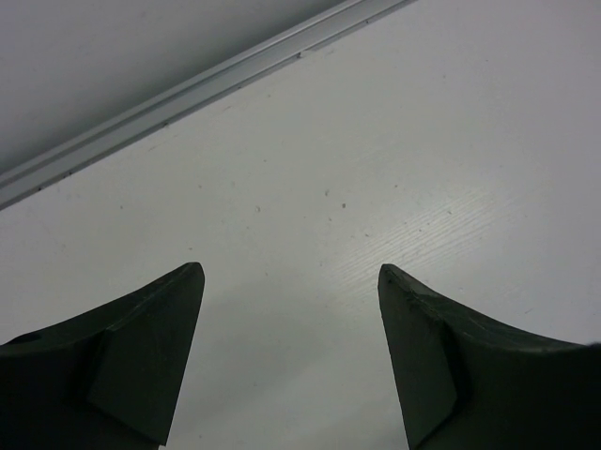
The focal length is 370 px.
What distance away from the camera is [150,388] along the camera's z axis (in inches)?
3.94

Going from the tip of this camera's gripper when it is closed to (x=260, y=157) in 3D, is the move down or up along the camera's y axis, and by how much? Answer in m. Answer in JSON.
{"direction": "up", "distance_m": 0.104}

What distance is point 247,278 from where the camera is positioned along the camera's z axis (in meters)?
0.451

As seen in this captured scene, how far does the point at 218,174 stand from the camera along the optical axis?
0.476m

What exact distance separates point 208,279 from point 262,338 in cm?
9.8

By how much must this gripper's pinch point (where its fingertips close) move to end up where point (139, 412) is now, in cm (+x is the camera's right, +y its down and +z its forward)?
(-3.6, 3.3, -5.6)

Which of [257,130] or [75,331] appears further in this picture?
[257,130]

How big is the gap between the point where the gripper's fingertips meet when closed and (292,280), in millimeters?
303

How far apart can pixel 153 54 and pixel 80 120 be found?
0.142 meters

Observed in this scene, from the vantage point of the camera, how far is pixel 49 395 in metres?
0.061

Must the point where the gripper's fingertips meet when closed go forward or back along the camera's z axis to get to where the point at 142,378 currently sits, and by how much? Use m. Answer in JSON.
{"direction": "back", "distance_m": 0.054}

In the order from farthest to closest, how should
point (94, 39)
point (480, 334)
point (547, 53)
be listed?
point (547, 53), point (94, 39), point (480, 334)

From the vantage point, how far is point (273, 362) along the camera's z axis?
432 mm

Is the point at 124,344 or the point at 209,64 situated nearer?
the point at 124,344

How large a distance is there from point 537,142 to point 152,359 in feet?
1.684

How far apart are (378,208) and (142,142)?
326 mm

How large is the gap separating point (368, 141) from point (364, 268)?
164mm

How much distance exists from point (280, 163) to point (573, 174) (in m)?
0.367

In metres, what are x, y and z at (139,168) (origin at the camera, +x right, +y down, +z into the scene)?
(-0.217, -0.074, 0.484)

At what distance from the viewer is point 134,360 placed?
0.092 m

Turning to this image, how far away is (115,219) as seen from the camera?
0.473 metres

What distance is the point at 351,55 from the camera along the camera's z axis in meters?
0.494

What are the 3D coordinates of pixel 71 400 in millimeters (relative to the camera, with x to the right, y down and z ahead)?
(-43, 33, 67)

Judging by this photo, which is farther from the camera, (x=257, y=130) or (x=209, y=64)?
(x=209, y=64)

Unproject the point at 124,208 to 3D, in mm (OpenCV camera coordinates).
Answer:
(-233, -20, 475)

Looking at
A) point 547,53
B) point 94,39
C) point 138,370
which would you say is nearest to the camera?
point 138,370

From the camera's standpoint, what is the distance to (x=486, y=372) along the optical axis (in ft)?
0.199
